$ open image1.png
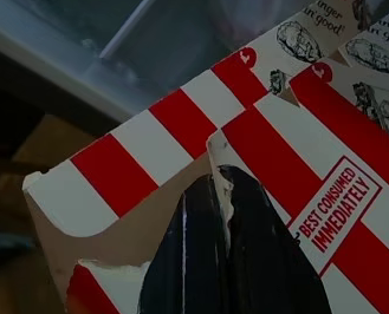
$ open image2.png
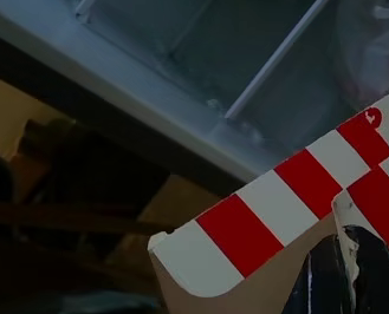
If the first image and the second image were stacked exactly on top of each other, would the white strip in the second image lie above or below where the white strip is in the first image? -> below
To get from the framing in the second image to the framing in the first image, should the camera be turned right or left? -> right
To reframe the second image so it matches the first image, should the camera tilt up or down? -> down
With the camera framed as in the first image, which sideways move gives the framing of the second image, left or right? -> left
